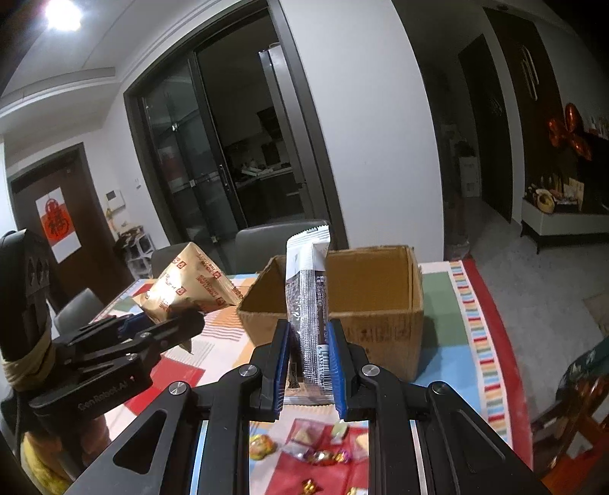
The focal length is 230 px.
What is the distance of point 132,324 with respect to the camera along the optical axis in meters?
0.144

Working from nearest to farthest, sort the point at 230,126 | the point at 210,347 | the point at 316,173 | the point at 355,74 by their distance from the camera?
the point at 210,347 → the point at 355,74 → the point at 316,173 → the point at 230,126

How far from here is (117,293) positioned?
1.774m

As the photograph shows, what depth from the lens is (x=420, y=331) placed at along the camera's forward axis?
23.1 centimetres

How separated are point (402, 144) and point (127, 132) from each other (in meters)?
2.188

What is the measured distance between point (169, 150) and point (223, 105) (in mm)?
2211

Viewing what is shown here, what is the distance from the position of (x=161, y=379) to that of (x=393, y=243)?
4.313 feet

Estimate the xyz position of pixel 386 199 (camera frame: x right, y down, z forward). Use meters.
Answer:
(0.437, -0.347, 1.217)

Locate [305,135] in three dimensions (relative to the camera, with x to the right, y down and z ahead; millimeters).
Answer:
(-16, -755, 1257)

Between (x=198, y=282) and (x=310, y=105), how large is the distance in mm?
1234

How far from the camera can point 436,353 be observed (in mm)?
312

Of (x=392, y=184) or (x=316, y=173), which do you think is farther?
(x=316, y=173)

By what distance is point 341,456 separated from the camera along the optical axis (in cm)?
21.0

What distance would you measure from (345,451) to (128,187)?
250.0 centimetres

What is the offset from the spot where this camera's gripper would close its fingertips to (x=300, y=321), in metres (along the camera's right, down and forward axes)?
(-0.005, -0.007, -0.016)

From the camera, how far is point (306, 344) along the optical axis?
0.106 meters

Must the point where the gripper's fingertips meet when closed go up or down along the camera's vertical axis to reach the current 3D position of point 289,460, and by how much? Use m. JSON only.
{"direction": "down", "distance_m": 0.224}

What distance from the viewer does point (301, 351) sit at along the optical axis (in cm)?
10.5

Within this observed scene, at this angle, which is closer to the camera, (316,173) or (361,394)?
(361,394)

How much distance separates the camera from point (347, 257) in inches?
14.54

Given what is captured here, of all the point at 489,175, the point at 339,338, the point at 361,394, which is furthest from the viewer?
the point at 489,175

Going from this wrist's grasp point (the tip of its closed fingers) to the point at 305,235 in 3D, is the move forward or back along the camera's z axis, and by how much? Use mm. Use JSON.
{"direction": "forward", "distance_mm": 22}

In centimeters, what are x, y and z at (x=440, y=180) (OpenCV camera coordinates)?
(71.3, -43.7, 106.3)

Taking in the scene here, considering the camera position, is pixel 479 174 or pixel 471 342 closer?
pixel 471 342

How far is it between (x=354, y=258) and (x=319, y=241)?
234 millimetres

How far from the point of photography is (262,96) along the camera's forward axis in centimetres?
283.3

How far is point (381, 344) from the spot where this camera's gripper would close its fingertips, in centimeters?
15.9
